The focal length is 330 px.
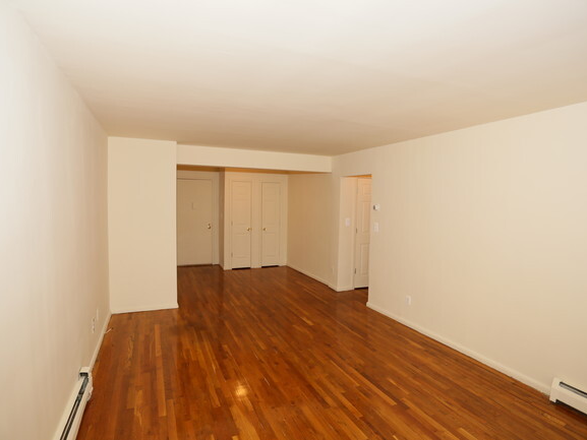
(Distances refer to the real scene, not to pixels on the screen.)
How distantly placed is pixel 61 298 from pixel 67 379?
0.61 meters

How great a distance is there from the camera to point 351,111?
2.98 meters

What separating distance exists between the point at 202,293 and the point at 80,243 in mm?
3163

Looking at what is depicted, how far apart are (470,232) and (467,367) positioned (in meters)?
1.39

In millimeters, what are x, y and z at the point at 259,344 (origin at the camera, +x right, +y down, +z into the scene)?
(-379, 1422, 3757)

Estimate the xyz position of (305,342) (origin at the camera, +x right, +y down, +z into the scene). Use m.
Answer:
(0.14, 1.43, 3.83)

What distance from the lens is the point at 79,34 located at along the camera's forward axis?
5.52ft

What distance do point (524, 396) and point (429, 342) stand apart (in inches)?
45.2

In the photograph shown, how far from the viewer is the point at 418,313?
4.24 meters

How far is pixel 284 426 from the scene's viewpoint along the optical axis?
2403 mm

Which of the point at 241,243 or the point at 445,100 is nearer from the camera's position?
the point at 445,100

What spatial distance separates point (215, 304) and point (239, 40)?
428cm

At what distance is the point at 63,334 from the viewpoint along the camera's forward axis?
227cm

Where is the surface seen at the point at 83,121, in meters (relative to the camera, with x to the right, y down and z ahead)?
(-1.86, -0.88, 2.96)

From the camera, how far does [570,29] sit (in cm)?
153

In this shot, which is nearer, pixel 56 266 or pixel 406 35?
pixel 406 35

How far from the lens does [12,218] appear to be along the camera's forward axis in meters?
1.48

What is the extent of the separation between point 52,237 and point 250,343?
7.82ft

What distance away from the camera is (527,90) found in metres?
2.36

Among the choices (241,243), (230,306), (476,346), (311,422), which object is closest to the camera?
(311,422)

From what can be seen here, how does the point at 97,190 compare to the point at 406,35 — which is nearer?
the point at 406,35

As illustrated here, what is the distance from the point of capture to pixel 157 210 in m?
4.79

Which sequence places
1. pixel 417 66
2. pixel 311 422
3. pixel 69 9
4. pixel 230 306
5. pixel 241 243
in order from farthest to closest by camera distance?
pixel 241 243 → pixel 230 306 → pixel 311 422 → pixel 417 66 → pixel 69 9
